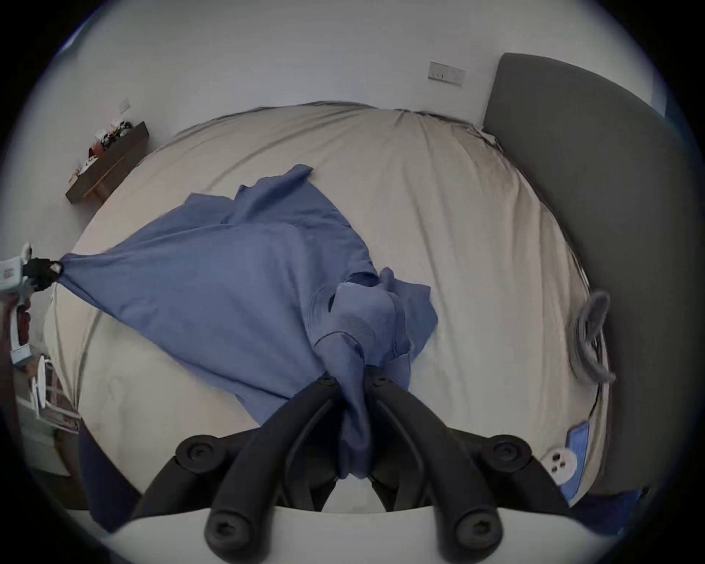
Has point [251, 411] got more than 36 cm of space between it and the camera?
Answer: Nope.
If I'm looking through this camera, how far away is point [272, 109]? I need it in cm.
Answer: ~82.5 cm.
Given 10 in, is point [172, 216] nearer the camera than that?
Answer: Nope.
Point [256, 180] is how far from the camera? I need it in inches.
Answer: ~16.4 in.
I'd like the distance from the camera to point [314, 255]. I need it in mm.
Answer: ~255 mm.
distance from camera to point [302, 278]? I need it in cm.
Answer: ~23.0 cm.
